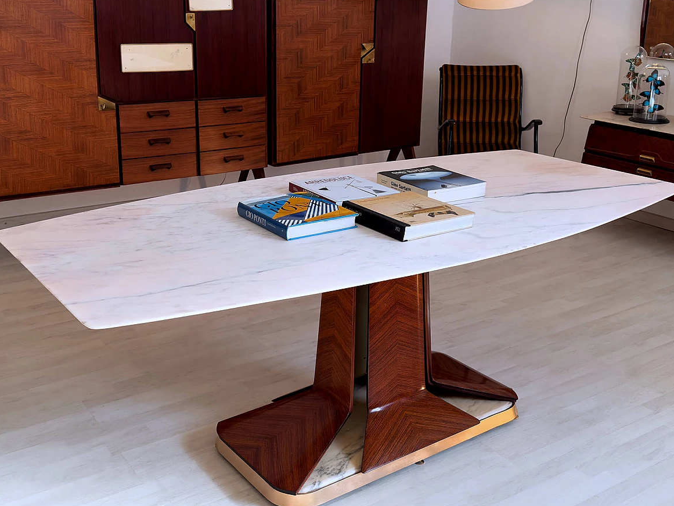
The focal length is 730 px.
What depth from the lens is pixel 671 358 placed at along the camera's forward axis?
106 inches

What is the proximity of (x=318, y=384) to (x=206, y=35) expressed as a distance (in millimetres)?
2176

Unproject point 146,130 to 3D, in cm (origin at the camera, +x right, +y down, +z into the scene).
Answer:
(-95, -61, 364)

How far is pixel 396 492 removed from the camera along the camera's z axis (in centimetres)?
195

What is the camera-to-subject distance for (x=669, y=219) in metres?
4.23

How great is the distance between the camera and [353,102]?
14.0 ft

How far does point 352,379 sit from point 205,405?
1.89ft

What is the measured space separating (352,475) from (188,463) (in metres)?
0.48

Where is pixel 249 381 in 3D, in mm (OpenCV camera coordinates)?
(-300, 440, 2500)

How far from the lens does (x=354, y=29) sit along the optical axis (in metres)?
4.12

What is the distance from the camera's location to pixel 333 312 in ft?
6.74

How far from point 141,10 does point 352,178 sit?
5.92ft

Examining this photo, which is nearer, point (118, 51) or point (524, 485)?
point (524, 485)

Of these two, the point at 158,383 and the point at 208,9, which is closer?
the point at 158,383

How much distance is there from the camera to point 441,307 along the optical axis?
3.14 metres

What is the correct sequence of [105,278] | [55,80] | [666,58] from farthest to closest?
[666,58]
[55,80]
[105,278]

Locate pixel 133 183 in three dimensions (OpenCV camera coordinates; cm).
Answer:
(-106, -36, 379)

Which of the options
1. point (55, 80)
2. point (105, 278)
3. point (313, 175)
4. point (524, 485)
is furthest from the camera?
point (55, 80)

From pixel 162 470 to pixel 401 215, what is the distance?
38.2 inches

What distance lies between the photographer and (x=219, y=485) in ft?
6.45

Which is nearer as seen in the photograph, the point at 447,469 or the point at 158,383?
the point at 447,469

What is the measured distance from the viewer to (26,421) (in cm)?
223

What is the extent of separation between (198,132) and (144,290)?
8.14 feet
